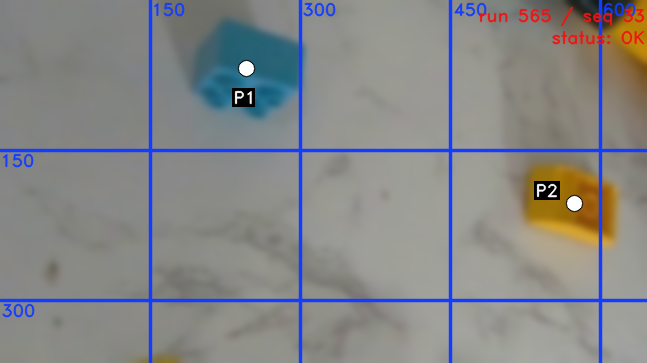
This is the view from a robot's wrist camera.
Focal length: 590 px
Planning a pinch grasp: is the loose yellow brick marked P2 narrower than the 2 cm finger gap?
no
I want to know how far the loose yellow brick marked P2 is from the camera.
around 31.2 cm
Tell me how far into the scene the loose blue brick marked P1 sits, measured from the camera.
around 20.7 cm
